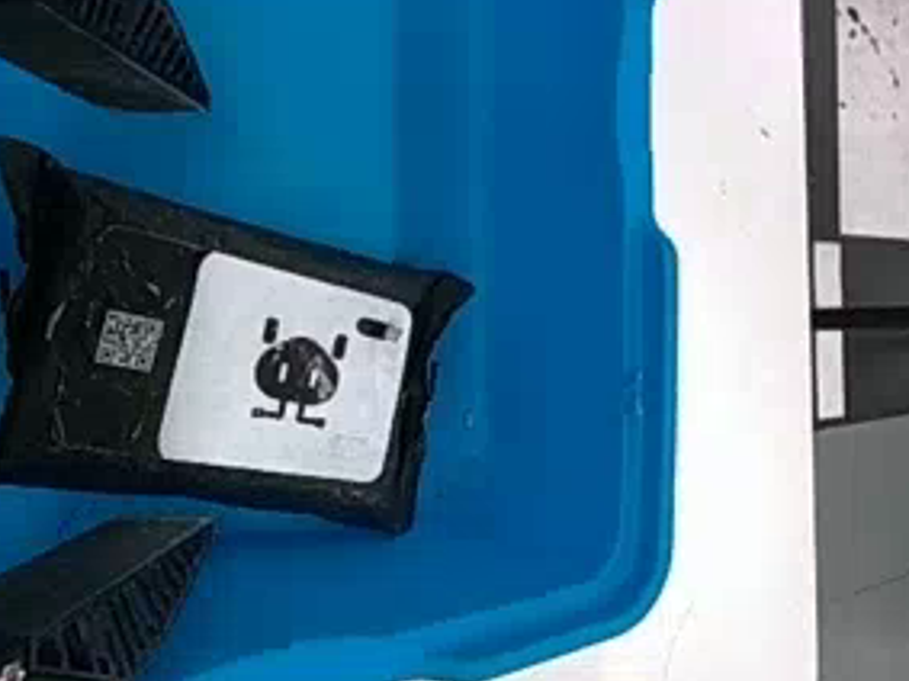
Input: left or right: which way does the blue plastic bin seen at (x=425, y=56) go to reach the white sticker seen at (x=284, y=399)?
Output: left
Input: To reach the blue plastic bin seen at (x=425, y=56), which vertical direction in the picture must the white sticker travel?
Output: up
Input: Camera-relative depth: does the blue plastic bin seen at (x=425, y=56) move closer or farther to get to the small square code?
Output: closer
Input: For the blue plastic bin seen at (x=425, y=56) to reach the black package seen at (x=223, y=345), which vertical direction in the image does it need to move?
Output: down
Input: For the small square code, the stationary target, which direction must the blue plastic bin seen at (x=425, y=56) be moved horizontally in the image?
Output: left
